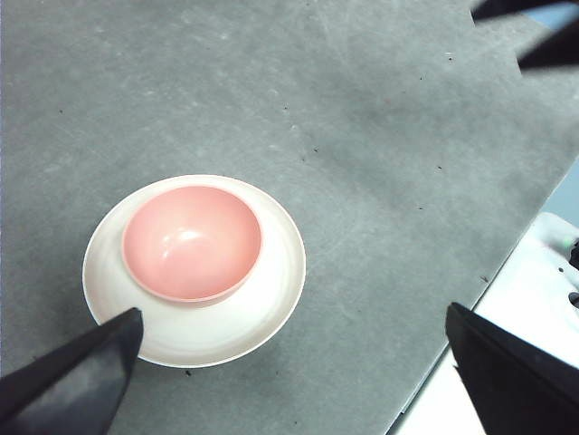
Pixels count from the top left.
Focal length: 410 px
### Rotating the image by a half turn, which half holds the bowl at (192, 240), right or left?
right

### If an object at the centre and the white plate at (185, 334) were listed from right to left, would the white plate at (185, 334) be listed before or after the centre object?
after

